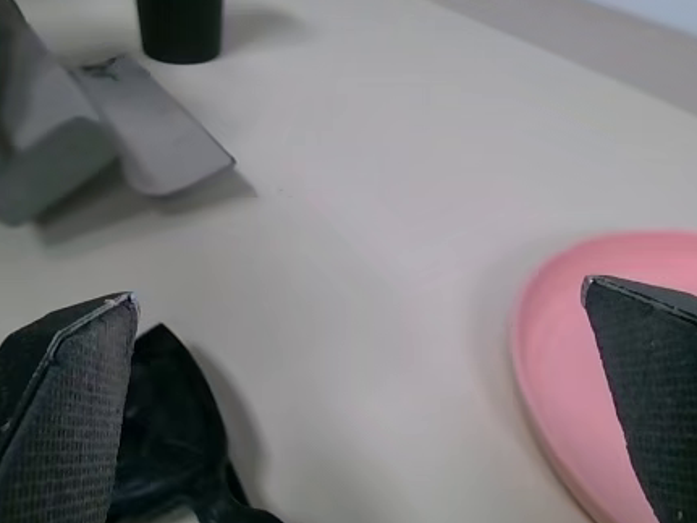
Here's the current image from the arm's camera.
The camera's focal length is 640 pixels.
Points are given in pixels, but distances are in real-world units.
Q: Judging from the image, how far is point (190, 381) from point (65, 480)? Tell me briefly.
A: Somewhere around 12.7 cm.
Q: Which is nearer in depth, point (190, 381) or point (65, 480)? Answer in a sentence.
A: Point (65, 480) is the nearer one.
Q: Depth reading at point (259, 399)? Tell me briefly.
A: Around 22.7 cm.
Q: Of point (5, 386) and point (243, 504), which is a longer way from the camera? Answer in a sentence.
A: Point (243, 504) is more distant.
Q: Is it point (644, 318) or point (7, 497) that's closer to the camera? Tell me briefly.
A: point (7, 497)
Q: Between point (259, 399) and point (7, 497), what's the distance? Answer in a sentence.
A: My estimate is 17.2 cm.
